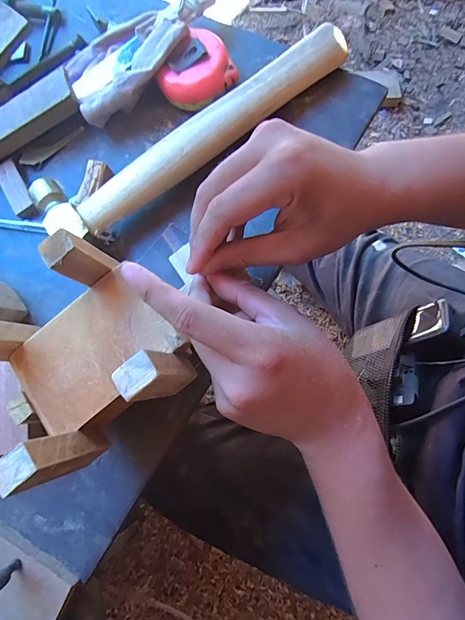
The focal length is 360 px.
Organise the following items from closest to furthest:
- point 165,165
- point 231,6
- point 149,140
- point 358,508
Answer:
1. point 358,508
2. point 165,165
3. point 149,140
4. point 231,6

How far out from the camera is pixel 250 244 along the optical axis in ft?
0.74

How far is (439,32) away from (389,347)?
1359 millimetres

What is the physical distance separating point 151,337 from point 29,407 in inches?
3.90

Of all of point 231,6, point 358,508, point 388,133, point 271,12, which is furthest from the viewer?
point 231,6

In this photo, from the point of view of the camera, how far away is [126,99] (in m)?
0.33

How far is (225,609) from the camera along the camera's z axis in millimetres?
824

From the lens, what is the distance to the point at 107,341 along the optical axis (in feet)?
0.78

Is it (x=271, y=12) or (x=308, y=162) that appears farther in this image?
(x=271, y=12)

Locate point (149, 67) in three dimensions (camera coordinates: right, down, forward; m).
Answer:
(-0.070, -0.204, 0.316)

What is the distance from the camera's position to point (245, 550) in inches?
16.14

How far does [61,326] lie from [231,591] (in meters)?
0.88

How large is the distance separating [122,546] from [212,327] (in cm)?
85.9

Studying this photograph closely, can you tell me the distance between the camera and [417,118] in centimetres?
115.7

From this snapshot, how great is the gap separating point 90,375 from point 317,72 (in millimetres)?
299

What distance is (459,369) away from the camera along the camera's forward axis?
368 millimetres

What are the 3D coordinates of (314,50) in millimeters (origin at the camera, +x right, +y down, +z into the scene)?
(68, -214, 304)

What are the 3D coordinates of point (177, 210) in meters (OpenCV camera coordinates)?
(-0.048, -0.087, 0.324)

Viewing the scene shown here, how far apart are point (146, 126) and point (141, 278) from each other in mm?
220

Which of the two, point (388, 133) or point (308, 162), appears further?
point (388, 133)

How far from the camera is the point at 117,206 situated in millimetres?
301

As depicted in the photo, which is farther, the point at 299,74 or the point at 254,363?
the point at 299,74

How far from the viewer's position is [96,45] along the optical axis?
0.35m
